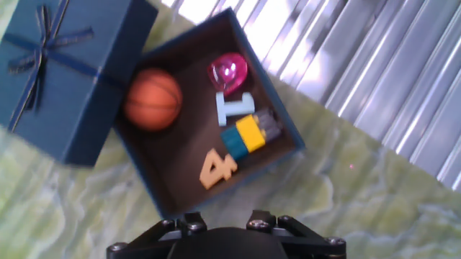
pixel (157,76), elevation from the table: 54 millimetres
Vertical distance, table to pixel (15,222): 0 millimetres
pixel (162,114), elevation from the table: 52 millimetres
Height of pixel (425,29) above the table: 0 millimetres
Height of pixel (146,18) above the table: 81 millimetres
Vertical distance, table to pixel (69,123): 95 millimetres
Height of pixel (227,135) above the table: 27 millimetres
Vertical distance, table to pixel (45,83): 75 millimetres
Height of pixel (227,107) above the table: 16 millimetres
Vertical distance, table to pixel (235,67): 21 millimetres
